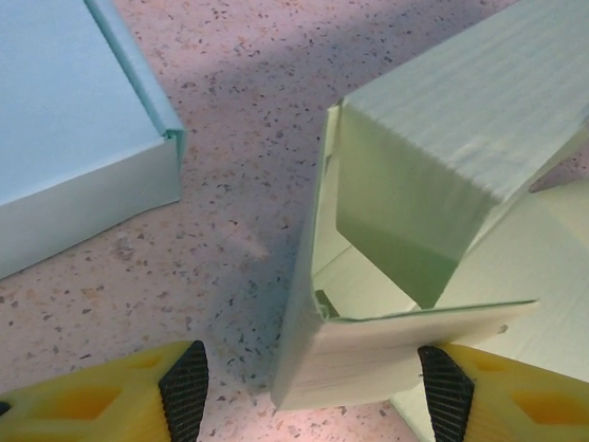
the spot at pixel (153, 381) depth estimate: 2.8in
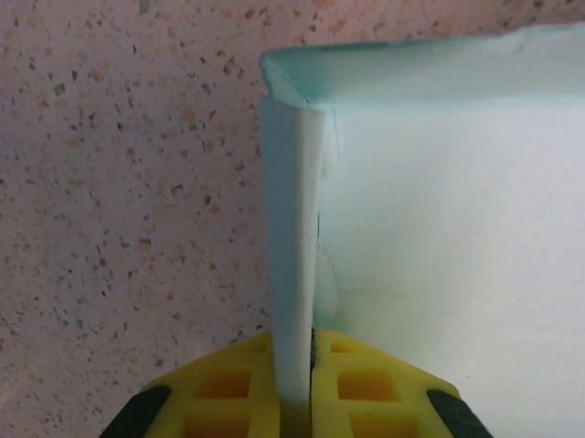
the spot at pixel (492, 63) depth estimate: 3.2in
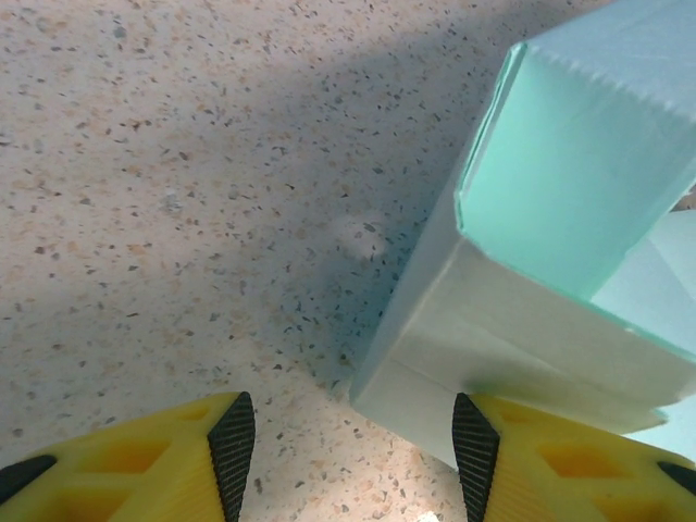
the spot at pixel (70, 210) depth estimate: 5.2in
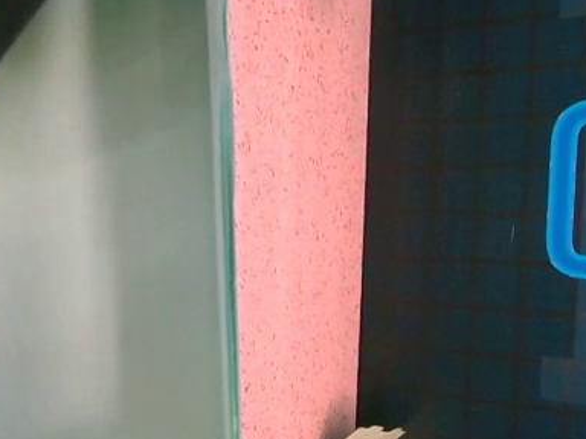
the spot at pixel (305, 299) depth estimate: 15.8in
